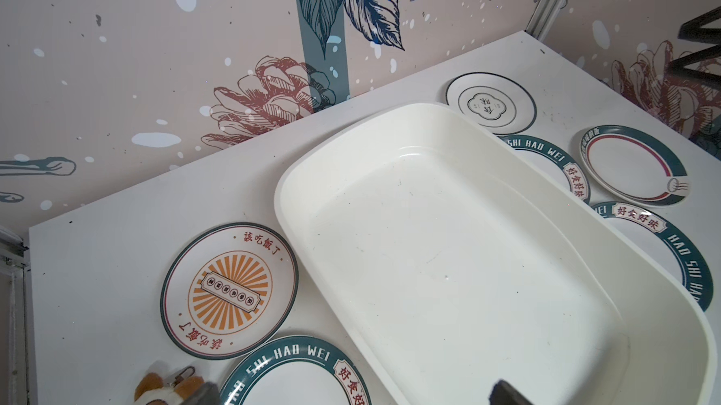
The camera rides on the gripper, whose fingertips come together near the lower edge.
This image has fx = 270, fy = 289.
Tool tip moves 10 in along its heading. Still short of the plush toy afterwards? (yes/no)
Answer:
no
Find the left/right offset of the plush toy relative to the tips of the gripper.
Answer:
left 8 in
